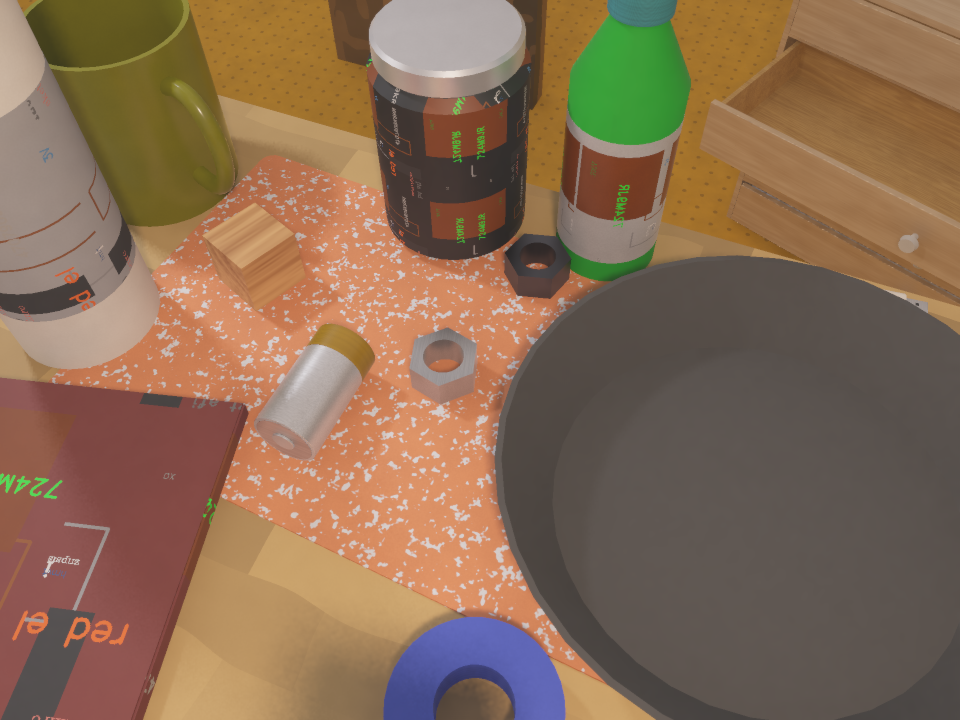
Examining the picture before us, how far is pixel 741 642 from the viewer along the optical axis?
0.35 m

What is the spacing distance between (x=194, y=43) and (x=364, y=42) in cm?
177.3

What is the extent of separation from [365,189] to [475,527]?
0.24 meters

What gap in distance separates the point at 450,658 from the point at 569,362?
149 mm

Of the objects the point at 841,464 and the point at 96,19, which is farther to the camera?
the point at 96,19

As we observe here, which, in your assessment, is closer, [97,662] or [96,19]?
[97,662]

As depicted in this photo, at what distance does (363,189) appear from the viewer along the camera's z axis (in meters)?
0.52

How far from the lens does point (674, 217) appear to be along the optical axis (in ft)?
6.03

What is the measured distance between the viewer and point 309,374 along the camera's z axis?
1.308ft

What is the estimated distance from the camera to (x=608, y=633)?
354 millimetres

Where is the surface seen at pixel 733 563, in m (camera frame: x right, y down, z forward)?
(0.112, 0.090, 0.371)

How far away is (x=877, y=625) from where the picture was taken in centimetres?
35.4

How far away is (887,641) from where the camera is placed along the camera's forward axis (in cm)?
35.0

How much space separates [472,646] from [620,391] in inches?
5.98

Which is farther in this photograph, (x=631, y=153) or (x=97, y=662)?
(x=631, y=153)

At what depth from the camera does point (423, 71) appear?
385 mm

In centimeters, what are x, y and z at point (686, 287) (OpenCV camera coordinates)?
(10.5, -3.7, 42.7)
